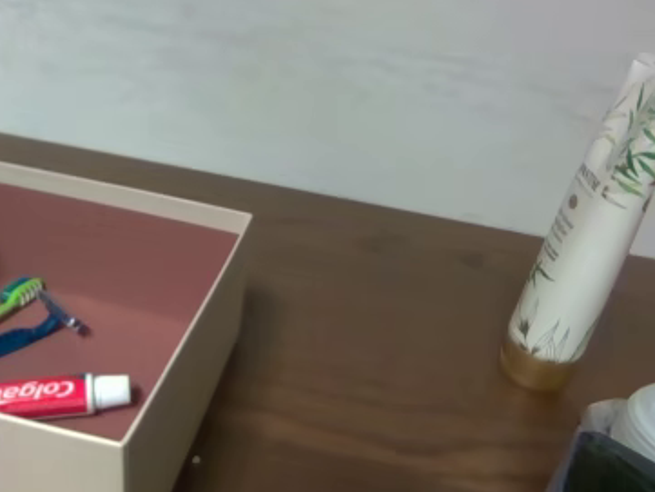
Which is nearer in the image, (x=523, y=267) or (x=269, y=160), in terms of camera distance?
(x=523, y=267)

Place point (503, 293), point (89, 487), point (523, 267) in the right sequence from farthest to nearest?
point (523, 267) → point (503, 293) → point (89, 487)

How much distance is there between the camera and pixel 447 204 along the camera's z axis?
0.600 m

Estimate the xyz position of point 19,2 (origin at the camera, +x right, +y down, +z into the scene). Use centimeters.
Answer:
(-30.7, -24.3, 56.3)

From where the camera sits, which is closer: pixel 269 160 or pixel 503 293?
pixel 503 293

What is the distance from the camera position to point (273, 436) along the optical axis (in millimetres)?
323

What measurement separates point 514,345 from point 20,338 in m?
0.311

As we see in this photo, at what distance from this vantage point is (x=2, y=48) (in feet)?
1.918

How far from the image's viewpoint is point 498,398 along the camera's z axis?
0.385 meters

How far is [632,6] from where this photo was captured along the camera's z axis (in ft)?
1.678

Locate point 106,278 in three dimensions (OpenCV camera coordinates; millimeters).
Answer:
(-149, 22, 383)

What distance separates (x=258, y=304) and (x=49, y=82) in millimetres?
360

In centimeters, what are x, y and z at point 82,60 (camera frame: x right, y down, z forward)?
(-24.9, -18.8, 58.1)

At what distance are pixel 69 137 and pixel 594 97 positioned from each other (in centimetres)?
51.8

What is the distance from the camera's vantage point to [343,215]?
0.587 meters

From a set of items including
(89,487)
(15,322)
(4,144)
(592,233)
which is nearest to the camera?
(89,487)

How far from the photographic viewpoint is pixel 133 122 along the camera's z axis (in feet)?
1.976

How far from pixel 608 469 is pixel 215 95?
21.52 inches

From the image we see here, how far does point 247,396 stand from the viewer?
34.6 cm

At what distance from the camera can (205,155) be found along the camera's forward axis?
1.997 feet

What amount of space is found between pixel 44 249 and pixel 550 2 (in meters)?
0.450

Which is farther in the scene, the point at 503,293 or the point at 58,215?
the point at 503,293

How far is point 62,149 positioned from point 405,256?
381 mm
